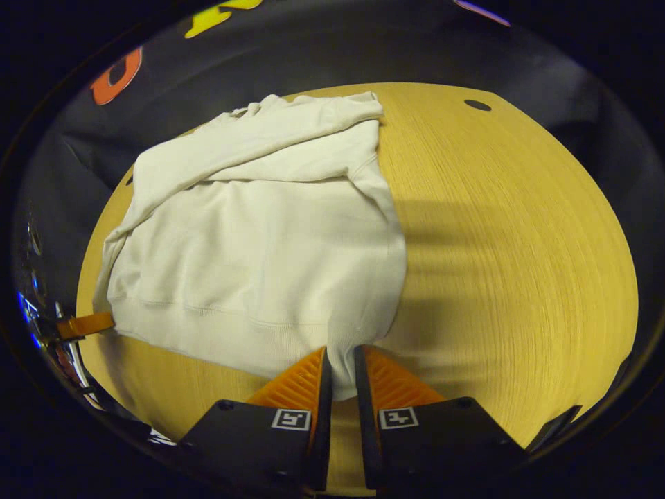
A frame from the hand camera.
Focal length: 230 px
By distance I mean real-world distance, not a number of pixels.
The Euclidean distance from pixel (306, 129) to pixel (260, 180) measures 101 mm.
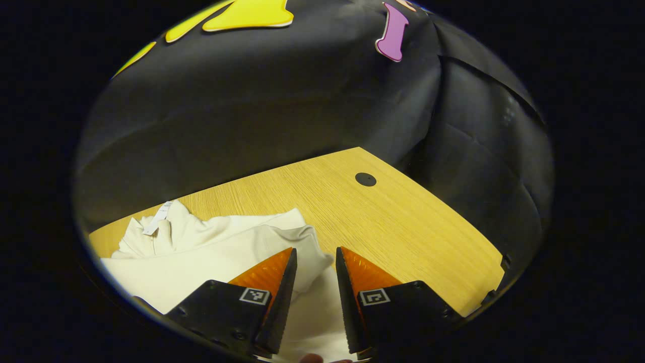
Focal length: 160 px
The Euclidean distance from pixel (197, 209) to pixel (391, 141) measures 631 mm.
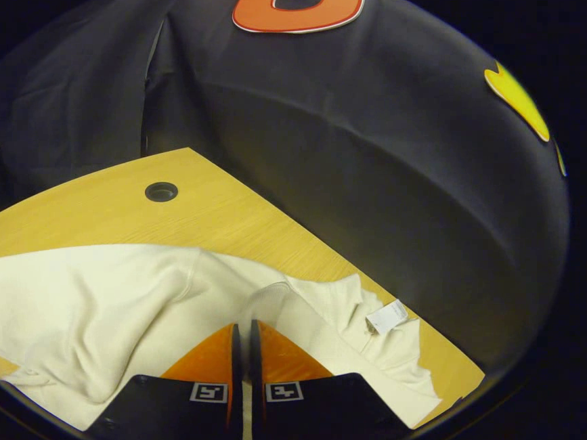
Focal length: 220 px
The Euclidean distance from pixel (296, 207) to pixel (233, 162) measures 173 mm.
